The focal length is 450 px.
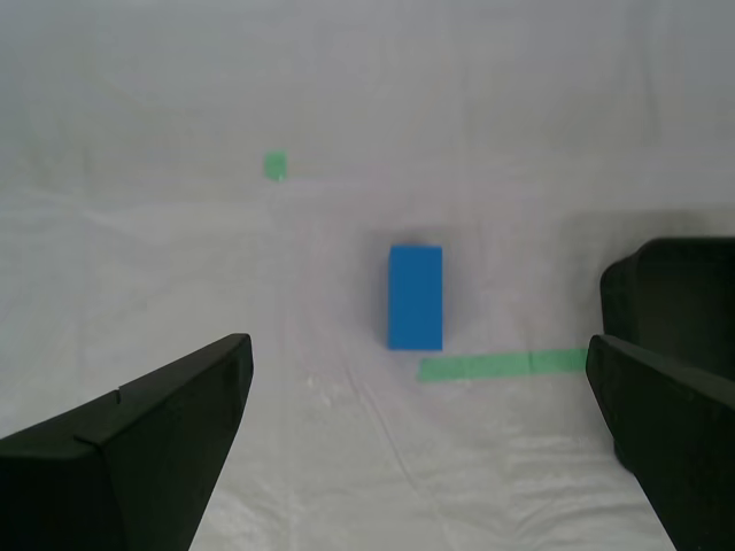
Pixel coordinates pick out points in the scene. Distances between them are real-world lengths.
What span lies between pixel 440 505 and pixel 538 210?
0.253 metres

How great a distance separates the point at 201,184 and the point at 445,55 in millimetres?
247

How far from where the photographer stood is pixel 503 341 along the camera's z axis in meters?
0.365

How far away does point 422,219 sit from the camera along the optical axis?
0.383 meters

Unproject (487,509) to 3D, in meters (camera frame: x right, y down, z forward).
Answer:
(0.087, 0.178, 0.348)

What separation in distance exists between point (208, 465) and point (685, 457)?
85 millimetres

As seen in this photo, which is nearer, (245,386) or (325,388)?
(245,386)

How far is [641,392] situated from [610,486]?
32.9cm

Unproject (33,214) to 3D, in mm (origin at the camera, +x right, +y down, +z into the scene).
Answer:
(-294, -57, 385)

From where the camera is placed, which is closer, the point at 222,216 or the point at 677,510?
the point at 677,510

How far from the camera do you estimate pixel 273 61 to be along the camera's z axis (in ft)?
1.336

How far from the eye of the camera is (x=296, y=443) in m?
0.352

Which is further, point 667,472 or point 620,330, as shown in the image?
point 620,330

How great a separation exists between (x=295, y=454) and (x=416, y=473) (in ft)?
0.311

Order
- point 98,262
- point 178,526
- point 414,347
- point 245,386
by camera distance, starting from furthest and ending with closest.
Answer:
1. point 98,262
2. point 414,347
3. point 245,386
4. point 178,526

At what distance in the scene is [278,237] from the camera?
0.380 metres

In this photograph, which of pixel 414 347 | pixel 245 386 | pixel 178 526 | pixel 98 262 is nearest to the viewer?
pixel 178 526

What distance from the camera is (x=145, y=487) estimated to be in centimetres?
6.6

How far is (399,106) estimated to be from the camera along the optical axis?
40.0cm

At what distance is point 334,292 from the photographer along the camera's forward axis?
0.372 metres

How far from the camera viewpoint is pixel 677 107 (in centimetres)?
40.6

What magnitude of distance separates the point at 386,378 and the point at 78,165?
32.4 centimetres

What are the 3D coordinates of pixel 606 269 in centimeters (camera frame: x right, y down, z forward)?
(19.5, -0.9, 37.8)
